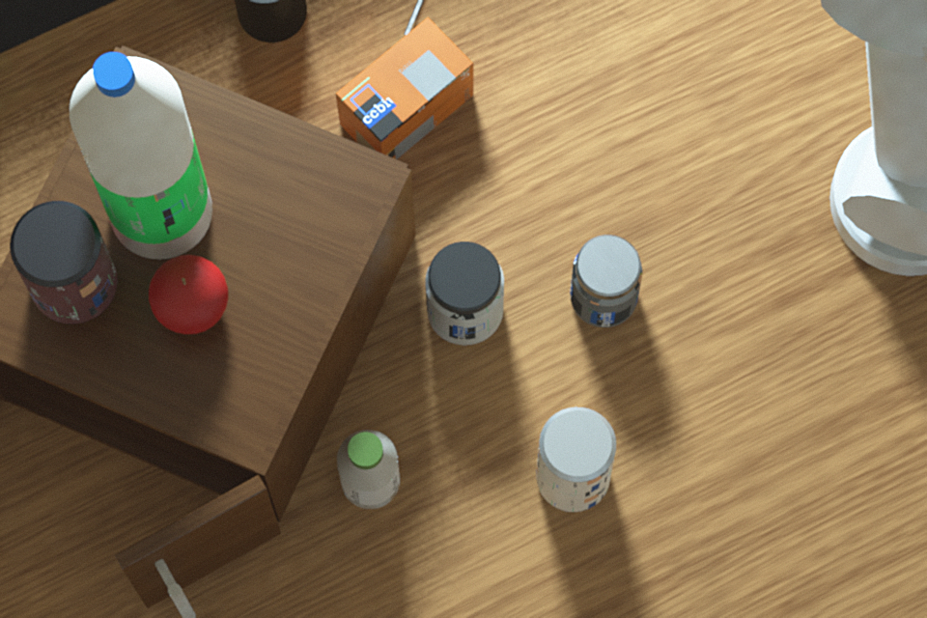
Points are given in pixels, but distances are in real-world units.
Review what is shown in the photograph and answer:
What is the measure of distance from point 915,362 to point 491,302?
1.309 ft

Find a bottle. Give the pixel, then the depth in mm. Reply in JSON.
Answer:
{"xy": [142, 155], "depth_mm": 2007}

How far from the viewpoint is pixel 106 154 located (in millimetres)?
2006

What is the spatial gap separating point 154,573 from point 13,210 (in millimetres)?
410

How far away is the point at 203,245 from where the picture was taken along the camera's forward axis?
7.333 feet

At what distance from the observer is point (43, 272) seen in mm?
2113

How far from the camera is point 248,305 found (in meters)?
2.219

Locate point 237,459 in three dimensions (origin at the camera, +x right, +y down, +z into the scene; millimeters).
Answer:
(-188, 125, 2179)

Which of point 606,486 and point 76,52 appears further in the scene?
point 76,52

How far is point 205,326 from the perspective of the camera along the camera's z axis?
217.8 cm

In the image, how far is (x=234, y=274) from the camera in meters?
2.227

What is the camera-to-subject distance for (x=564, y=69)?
2.470 m

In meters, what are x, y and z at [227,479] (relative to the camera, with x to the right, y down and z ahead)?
(-0.211, 0.152, 2.344)

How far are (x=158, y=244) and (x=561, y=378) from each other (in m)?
0.407

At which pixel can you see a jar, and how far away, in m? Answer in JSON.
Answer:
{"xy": [605, 281], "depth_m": 2.308}

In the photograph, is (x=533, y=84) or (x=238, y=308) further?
(x=533, y=84)

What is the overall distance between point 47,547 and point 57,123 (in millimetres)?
405

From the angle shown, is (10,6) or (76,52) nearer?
(76,52)

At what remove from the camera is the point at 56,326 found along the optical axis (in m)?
2.214
